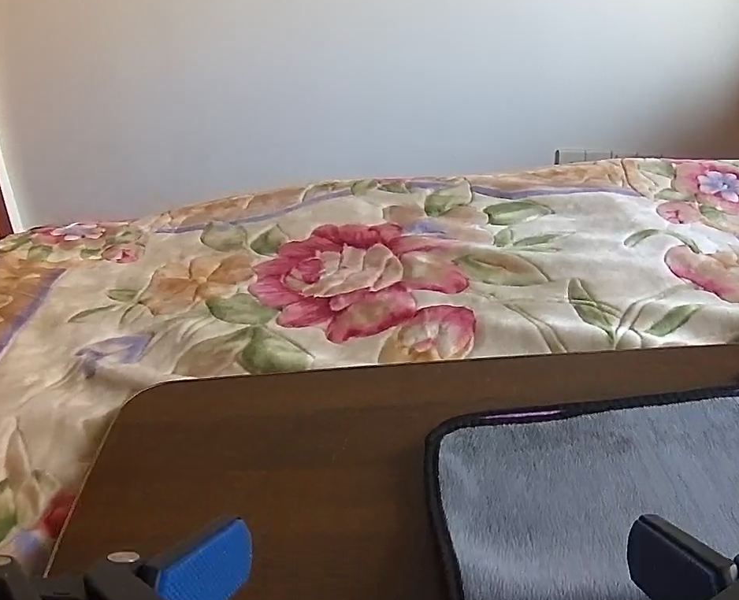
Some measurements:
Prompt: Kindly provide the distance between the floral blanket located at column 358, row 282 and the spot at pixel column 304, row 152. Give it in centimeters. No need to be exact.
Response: 104 cm

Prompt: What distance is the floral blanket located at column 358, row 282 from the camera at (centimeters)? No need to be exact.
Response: 68 cm

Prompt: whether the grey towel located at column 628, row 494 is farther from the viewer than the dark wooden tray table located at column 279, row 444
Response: no

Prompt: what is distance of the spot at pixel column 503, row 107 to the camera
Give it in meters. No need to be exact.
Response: 1.55 m

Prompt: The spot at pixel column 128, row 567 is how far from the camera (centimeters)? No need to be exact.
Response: 9 cm

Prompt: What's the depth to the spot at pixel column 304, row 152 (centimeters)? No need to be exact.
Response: 163 cm

